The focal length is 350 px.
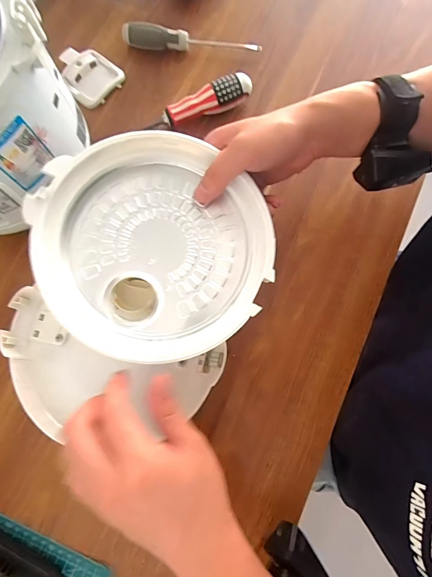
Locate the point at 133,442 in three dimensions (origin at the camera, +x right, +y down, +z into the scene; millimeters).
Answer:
(-55, 104, 233)

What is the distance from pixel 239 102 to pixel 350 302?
0.29 metres

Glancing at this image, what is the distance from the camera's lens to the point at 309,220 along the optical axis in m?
0.43

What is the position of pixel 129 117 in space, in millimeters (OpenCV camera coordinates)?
(-120, -235, 486)

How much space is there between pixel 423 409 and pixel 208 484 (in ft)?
0.51

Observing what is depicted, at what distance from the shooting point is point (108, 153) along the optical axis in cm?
31.8

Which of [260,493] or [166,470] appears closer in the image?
[166,470]

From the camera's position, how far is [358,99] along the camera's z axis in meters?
0.31

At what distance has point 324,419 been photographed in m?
0.37

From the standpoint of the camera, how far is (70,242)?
321mm

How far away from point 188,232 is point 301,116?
0.14 m

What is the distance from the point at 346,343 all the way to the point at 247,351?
0.371 ft

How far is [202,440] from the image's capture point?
0.861 ft

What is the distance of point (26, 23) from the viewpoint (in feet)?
0.91

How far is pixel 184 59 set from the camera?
1.639 feet

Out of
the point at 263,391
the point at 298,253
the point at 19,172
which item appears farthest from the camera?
the point at 298,253

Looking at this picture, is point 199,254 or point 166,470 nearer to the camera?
point 166,470

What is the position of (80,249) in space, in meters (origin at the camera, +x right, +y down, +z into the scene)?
(-0.125, -0.036, 0.323)

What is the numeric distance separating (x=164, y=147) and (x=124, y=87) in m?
0.24

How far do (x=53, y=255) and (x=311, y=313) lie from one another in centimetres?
27.7

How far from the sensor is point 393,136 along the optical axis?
0.33 m

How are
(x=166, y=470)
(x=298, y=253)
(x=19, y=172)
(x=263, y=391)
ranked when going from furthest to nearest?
(x=298, y=253)
(x=263, y=391)
(x=19, y=172)
(x=166, y=470)

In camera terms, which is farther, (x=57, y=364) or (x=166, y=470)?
(x=57, y=364)
